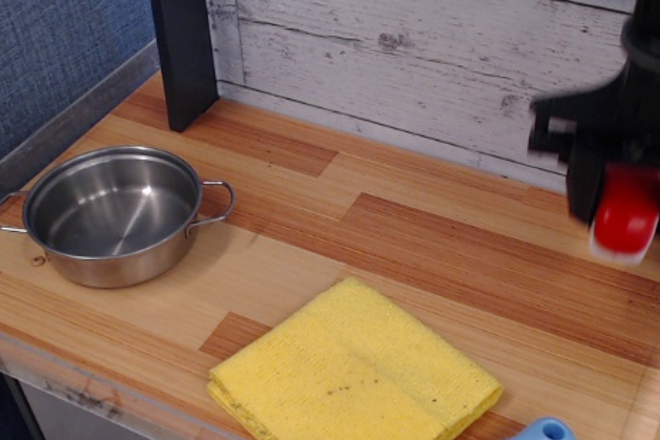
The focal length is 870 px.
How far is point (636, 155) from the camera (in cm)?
39.1
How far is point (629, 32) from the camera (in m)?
0.34
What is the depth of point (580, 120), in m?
0.38
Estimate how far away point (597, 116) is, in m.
0.38
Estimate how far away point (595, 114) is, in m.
0.38
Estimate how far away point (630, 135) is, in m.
0.37
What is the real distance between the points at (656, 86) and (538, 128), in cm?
6.3
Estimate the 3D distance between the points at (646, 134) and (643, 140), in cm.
0.3
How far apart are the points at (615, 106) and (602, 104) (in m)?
0.006
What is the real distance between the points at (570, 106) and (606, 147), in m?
0.03
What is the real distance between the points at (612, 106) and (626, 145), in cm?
2.1
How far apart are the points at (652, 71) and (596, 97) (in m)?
0.05
